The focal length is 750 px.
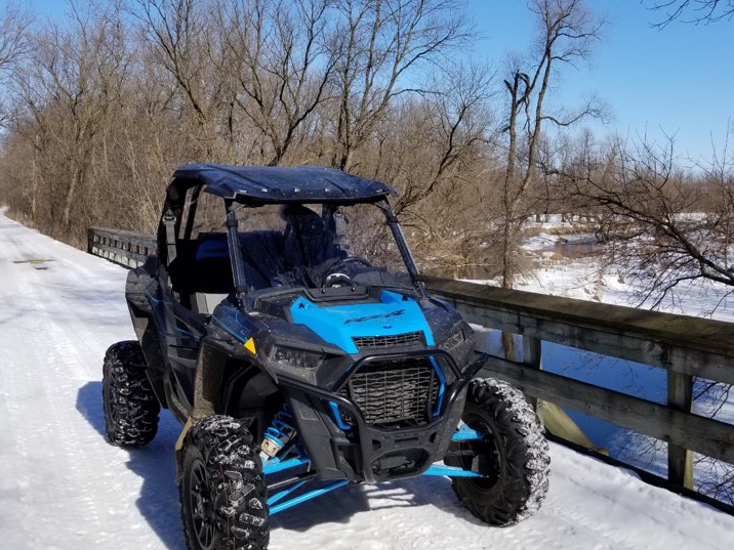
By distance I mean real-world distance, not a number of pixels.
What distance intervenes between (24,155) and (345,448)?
7357 cm

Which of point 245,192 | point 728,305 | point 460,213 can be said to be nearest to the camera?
point 245,192

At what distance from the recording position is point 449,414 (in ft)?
11.8

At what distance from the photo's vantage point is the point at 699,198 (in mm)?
7226

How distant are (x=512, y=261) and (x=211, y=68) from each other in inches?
484

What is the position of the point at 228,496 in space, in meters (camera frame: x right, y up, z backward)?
(-0.60, -0.95, -3.26)

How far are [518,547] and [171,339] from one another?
237cm

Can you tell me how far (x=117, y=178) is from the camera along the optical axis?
3349 cm

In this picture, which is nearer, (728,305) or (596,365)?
(596,365)

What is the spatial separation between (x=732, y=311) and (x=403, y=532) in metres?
7.52

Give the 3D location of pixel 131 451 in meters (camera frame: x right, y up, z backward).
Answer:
(-1.68, -1.25, -5.38)

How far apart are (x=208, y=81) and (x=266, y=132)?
3115 mm

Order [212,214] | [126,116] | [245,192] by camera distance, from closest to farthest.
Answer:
[245,192] → [212,214] → [126,116]

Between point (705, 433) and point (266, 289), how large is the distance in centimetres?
248

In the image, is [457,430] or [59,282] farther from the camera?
[59,282]

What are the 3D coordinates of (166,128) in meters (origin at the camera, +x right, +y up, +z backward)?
(-7.45, 5.45, -27.73)

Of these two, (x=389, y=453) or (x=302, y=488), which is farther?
(x=302, y=488)

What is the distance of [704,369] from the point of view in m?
4.10

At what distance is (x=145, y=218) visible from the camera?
79.9ft

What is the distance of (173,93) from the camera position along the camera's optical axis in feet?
96.5

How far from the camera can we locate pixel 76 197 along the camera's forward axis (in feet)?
146

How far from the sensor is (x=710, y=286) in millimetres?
8152

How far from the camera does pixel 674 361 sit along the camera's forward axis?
169 inches
